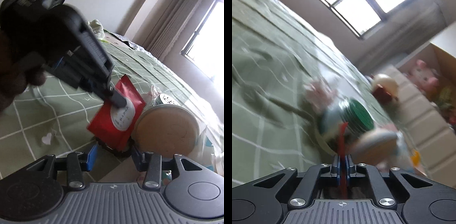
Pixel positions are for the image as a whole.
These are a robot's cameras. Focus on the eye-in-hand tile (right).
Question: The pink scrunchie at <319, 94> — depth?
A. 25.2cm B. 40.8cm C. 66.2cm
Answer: A

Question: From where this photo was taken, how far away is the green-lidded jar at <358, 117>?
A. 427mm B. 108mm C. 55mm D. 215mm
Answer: D

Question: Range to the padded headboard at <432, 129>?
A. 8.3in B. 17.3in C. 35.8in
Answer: C

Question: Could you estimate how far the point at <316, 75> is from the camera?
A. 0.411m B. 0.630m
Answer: A

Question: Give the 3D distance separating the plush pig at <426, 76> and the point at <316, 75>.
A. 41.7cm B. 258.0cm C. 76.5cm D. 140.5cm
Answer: D

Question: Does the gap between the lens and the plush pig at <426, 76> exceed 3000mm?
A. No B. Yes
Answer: A

